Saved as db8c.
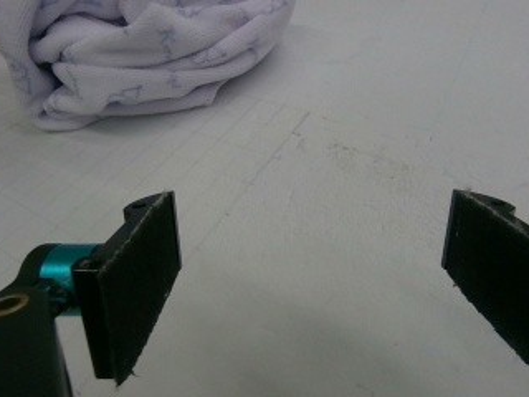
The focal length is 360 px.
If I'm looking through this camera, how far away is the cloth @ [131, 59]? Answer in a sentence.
Relative to the camera, the cloth @ [131, 59] sits at a depth of 234 mm.
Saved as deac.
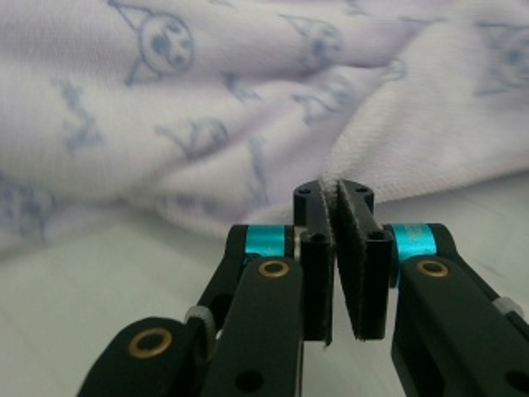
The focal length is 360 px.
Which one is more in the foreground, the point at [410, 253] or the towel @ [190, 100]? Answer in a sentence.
In this photo, of the point at [410, 253] and the towel @ [190, 100], the one closer to the camera is the point at [410, 253].
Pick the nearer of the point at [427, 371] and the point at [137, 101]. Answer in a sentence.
Looking at the point at [427, 371] and the point at [137, 101], the camera sits closer to the point at [427, 371].
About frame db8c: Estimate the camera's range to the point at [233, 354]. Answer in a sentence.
The camera is separated from the point at [233, 354] by 144 mm.
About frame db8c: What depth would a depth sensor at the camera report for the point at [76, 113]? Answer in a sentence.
The point at [76, 113] is at a depth of 252 mm.
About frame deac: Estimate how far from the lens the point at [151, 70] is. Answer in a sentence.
The point at [151, 70] sits 124 mm from the camera.
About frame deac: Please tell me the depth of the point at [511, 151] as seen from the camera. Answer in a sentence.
The photo places the point at [511, 151] at a depth of 119 mm.
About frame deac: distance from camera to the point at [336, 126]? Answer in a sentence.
From the lens, the point at [336, 126] is about 134 mm away.
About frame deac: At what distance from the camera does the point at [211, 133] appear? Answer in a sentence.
Measured from the camera, the point at [211, 133] is 127 mm away.
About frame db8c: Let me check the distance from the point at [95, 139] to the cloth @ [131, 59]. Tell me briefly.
Straight-line distance, the point at [95, 139] to the cloth @ [131, 59]: 63 mm.
